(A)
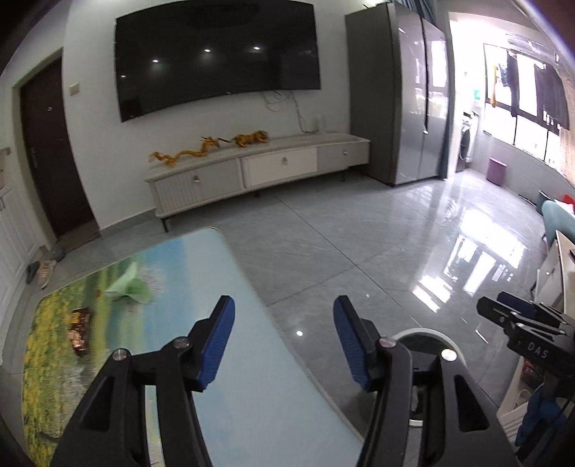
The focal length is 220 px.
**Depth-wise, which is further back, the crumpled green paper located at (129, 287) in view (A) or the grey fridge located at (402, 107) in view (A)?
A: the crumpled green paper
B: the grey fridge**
B

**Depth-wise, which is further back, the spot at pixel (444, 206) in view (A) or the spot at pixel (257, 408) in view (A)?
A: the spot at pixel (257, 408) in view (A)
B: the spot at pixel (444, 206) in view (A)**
B

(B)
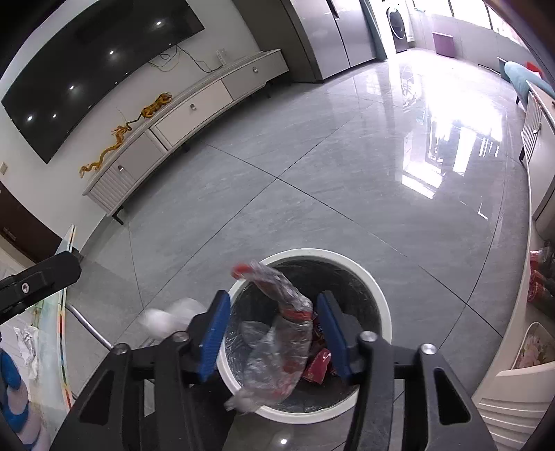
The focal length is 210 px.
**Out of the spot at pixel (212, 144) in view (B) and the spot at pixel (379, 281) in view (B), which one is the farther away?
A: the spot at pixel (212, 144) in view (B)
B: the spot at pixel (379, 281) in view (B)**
A

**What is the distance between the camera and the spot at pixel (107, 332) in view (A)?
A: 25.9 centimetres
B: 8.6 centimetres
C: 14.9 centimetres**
A

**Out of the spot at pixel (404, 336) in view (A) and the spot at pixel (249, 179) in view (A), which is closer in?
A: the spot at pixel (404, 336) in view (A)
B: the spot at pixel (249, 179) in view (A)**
A

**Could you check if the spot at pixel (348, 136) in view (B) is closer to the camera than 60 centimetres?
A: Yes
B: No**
B

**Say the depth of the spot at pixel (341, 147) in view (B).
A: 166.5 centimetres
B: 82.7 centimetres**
B

